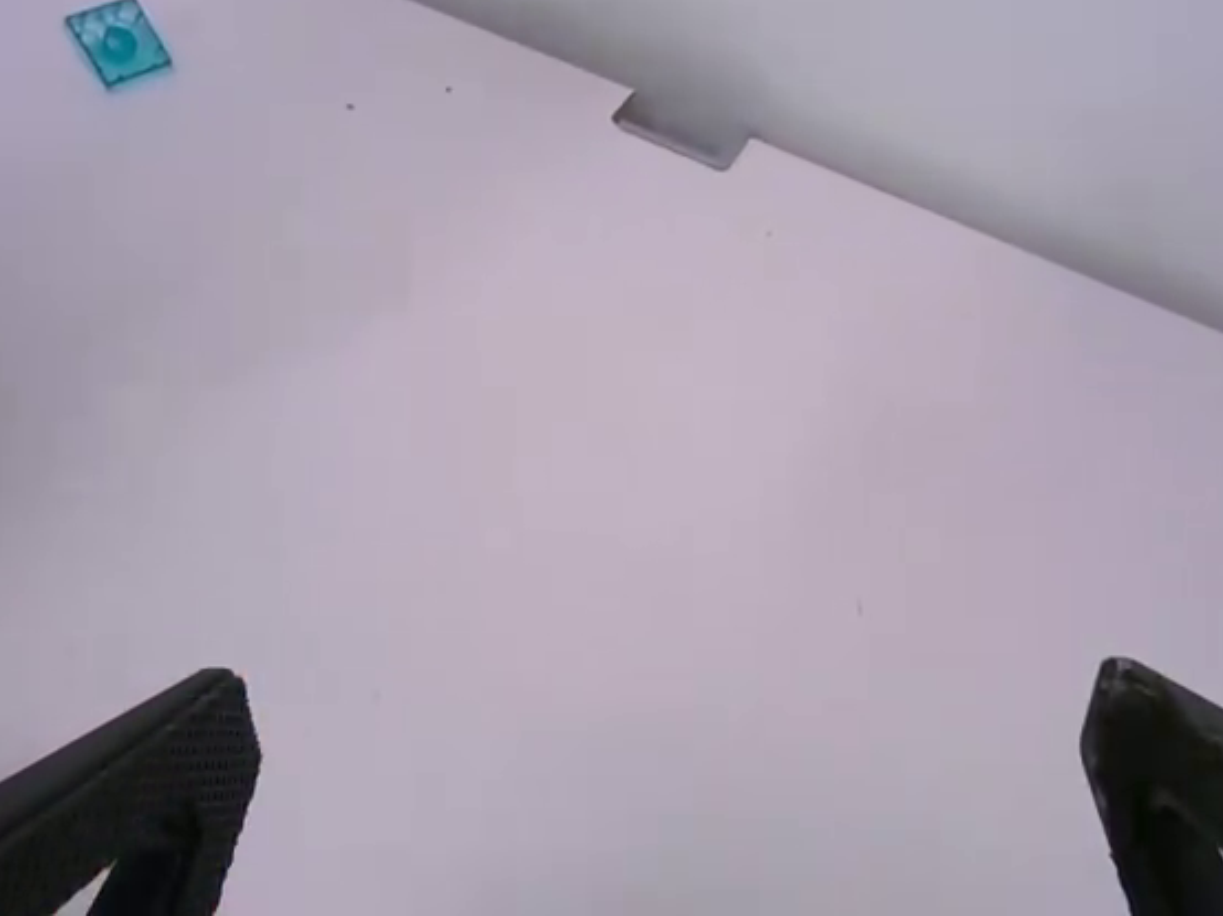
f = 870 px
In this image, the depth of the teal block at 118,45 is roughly 40.4 cm.
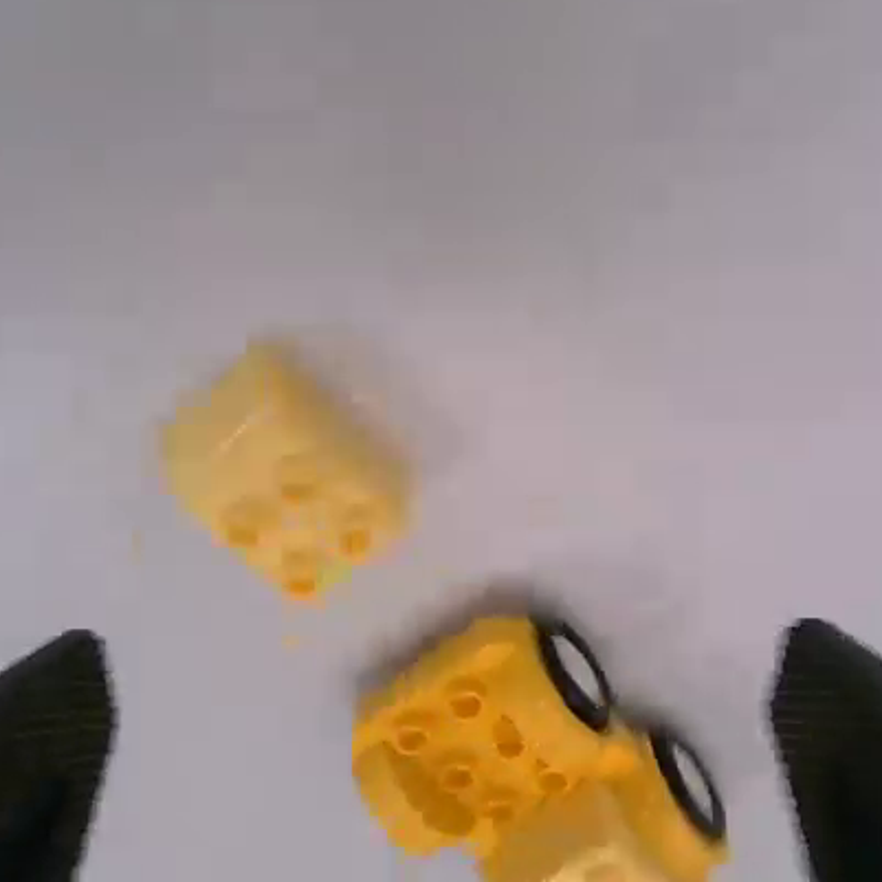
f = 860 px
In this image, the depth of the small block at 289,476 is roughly 16.6 cm.
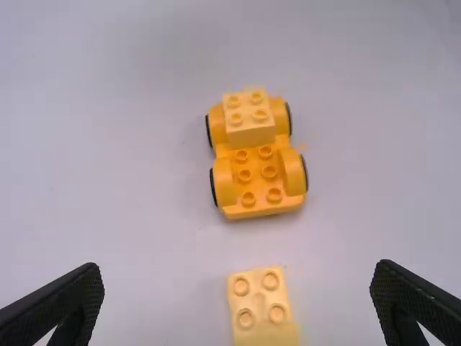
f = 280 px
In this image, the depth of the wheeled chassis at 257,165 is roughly 18.2 cm.
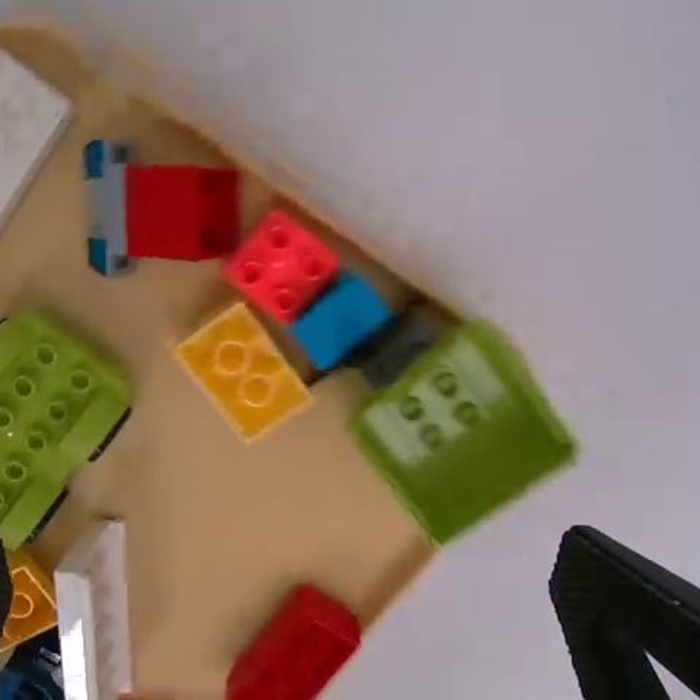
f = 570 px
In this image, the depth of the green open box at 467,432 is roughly 21.7 cm.
